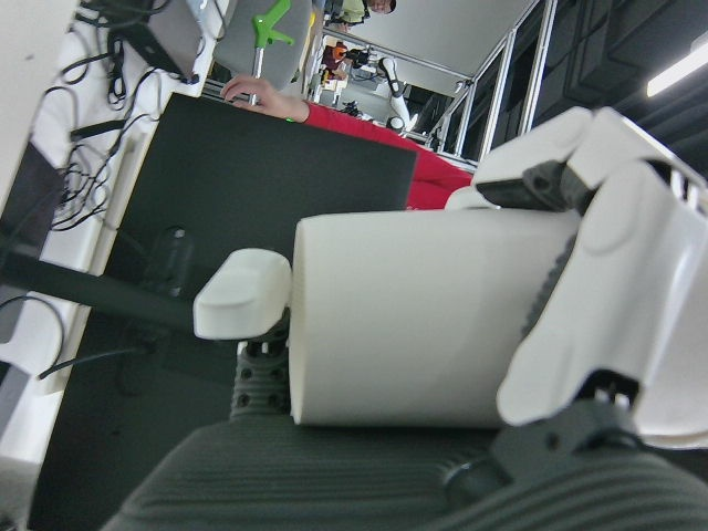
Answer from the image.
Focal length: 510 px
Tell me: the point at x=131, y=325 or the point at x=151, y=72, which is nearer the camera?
point at x=131, y=325
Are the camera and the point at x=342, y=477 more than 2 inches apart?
yes
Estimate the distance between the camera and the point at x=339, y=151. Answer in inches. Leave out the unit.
24.3
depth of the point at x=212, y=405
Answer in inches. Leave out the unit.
22.0
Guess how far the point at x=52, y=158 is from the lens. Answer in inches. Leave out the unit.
23.0
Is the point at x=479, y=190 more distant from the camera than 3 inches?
yes
